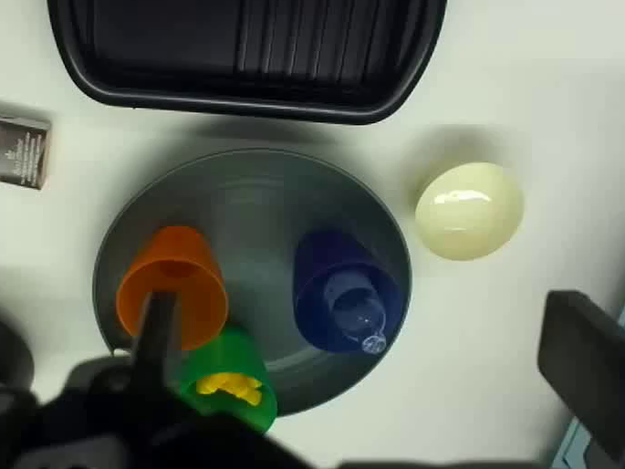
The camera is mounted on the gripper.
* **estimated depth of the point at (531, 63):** 19.8 inches.
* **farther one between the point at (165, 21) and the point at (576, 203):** The point at (576, 203).
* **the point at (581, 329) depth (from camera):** 5.9 inches.
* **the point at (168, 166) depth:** 19.8 inches.
